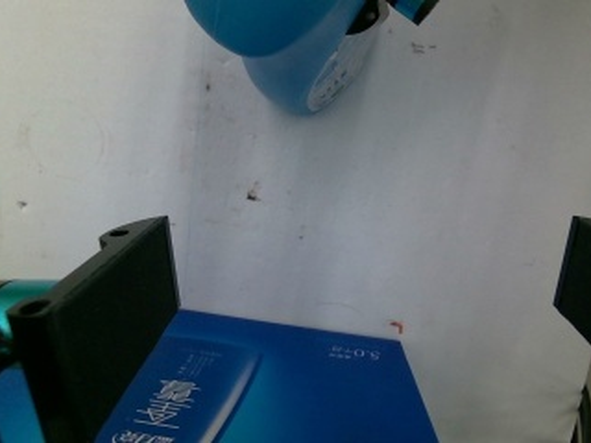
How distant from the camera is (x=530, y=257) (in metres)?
0.265

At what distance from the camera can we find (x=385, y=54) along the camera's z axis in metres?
0.254

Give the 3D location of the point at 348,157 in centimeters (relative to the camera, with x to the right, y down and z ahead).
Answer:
(3.5, -4.2, 26.5)

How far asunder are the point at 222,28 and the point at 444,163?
0.190 metres

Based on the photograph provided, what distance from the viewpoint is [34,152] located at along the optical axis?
0.914 feet

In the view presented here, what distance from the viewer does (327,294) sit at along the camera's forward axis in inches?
10.98

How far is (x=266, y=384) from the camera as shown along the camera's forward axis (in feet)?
0.679

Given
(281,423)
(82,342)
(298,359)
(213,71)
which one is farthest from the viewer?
(213,71)

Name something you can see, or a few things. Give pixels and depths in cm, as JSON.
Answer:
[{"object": "box", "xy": [281, 388], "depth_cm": 20.5}]

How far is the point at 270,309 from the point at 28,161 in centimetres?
18.8

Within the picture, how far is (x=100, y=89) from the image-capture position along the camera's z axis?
0.270m

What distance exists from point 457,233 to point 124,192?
22.6cm

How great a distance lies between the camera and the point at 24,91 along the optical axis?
27.3 centimetres

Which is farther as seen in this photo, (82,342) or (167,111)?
(167,111)

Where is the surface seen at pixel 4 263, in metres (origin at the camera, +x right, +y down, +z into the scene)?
(-0.198, 0.028, 0.291)

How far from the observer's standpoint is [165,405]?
0.599ft

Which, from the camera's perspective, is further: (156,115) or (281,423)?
(156,115)

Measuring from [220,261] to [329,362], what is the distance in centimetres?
10.1
